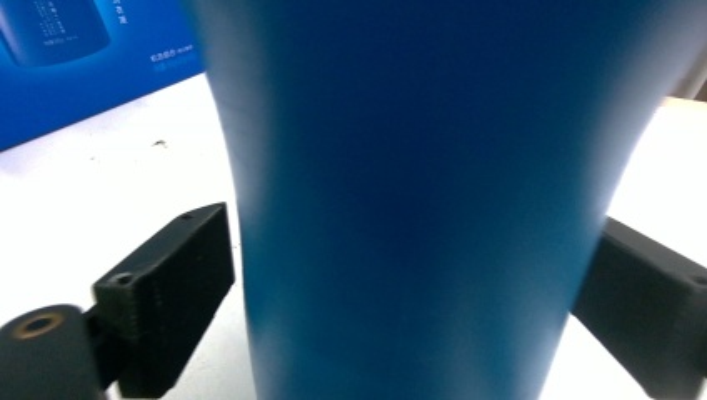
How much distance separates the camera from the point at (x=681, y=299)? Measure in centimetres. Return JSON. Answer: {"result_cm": 6.1}
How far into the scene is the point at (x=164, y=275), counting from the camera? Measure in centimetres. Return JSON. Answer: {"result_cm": 6.5}
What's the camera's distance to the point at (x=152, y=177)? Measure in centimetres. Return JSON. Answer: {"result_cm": 22.9}
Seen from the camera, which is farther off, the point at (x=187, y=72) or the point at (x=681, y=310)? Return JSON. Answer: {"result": "point at (x=187, y=72)"}
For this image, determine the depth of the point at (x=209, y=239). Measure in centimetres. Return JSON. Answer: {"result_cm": 8.4}
